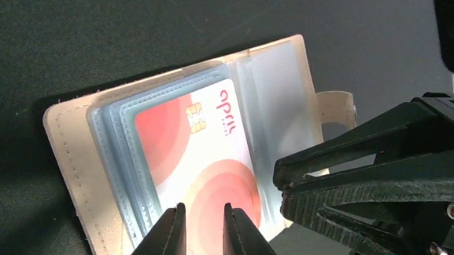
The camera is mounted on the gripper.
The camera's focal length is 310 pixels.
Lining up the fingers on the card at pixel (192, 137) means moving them 1 centimeter to the left and 1 centimeter up.
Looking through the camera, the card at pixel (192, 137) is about 13 centimeters away.
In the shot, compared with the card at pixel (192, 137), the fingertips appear lower.
